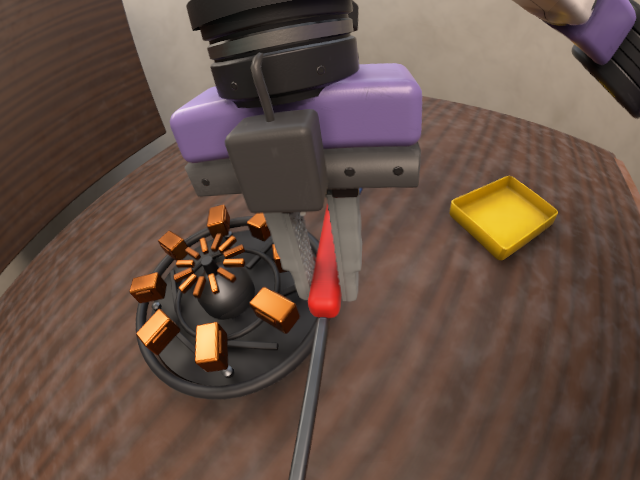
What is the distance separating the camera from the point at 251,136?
0.09 m

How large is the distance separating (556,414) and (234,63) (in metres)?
0.42

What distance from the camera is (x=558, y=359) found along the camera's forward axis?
0.822 feet

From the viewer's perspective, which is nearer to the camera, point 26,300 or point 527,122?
point 26,300

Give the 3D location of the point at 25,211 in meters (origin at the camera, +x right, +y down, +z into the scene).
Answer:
(-0.993, -0.096, 0.594)

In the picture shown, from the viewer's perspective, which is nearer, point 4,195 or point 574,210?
point 574,210

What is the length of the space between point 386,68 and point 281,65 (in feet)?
0.17

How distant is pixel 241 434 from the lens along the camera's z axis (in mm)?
258

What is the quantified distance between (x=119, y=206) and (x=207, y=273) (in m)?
0.55

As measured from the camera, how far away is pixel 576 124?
43.14 inches

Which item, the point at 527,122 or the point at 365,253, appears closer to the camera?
the point at 365,253

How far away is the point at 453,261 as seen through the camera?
389 mm

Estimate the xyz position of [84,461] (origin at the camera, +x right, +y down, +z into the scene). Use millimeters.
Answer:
(-326, 307, 212)

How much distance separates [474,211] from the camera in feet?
1.48

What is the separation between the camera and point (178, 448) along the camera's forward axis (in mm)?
244

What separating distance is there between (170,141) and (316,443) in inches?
66.12

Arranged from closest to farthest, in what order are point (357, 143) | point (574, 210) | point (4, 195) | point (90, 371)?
point (357, 143) < point (90, 371) < point (574, 210) < point (4, 195)

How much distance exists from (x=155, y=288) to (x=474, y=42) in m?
1.83

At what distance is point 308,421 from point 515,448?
0.25 meters

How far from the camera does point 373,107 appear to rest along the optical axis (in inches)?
3.81

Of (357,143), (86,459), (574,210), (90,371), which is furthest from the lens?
(574,210)

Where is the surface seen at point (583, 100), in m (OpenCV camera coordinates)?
(1.482, -0.784, 0.981)

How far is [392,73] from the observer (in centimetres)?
10.0
